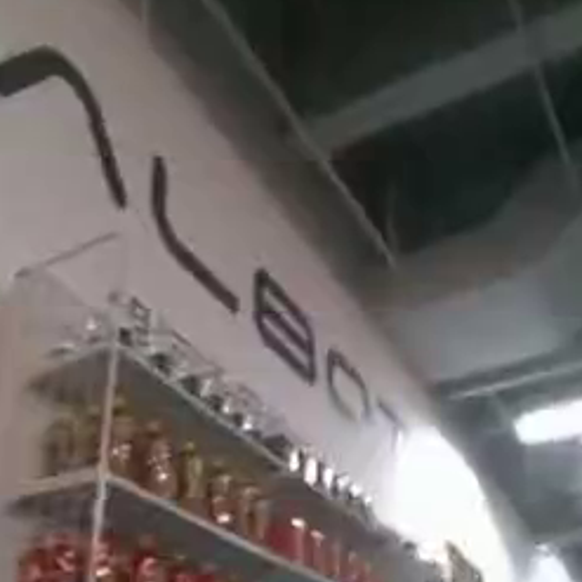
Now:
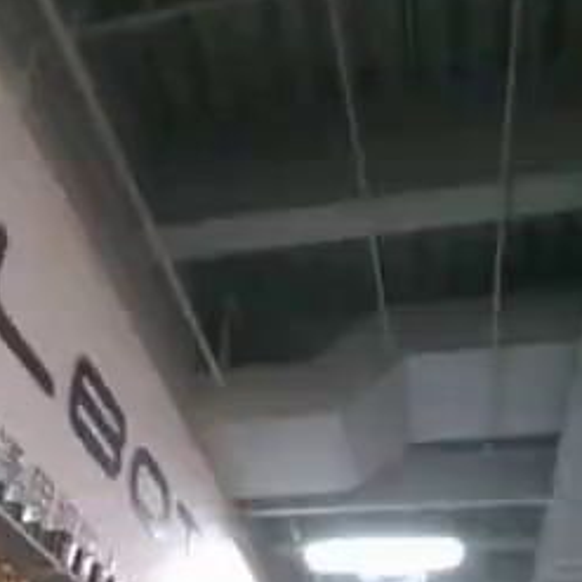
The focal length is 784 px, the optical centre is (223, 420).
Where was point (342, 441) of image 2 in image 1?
[538, 303]
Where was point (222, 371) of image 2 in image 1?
[396, 256]
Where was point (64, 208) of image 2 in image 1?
[210, 125]
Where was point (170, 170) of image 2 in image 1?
[305, 59]
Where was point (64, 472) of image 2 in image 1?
[265, 384]
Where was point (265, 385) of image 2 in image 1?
[444, 259]
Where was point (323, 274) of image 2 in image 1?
[487, 126]
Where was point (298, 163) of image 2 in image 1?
[439, 10]
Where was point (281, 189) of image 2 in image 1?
[426, 44]
